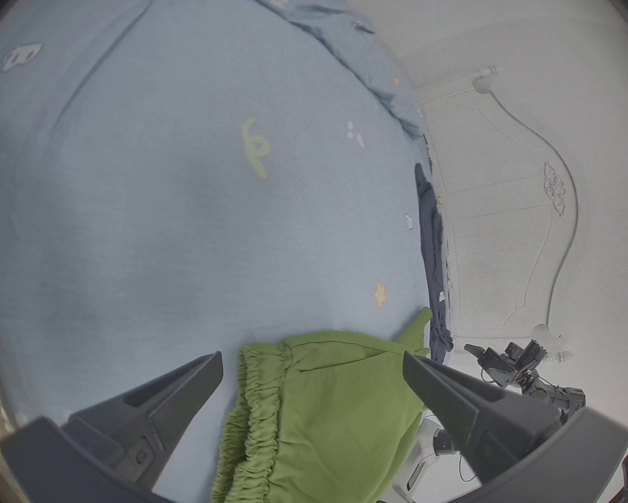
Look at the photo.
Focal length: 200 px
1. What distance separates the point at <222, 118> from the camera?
~126 mm
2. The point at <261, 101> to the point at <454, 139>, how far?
~1042 mm
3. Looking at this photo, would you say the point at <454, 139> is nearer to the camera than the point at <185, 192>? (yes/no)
no
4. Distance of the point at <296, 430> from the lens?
~109 mm
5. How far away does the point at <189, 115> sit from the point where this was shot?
~107 mm
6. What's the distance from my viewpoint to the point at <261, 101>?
~155 mm
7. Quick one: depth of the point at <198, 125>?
~112 mm
